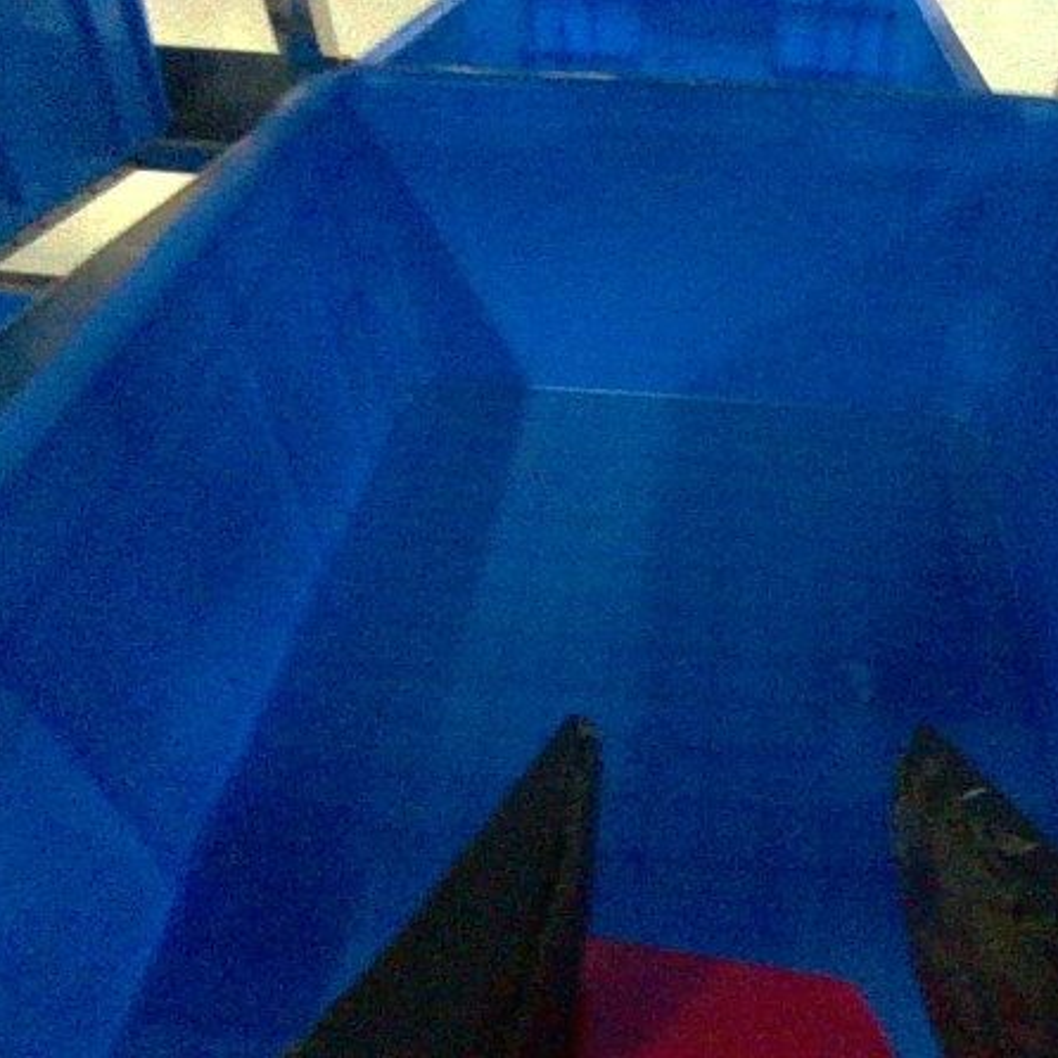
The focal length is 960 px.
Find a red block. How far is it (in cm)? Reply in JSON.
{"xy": [653, 1004], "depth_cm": 7.9}
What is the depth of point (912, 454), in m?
0.469
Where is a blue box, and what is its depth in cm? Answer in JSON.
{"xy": [542, 8], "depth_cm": 75.6}
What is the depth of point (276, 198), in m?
0.335
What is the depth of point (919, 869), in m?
0.091
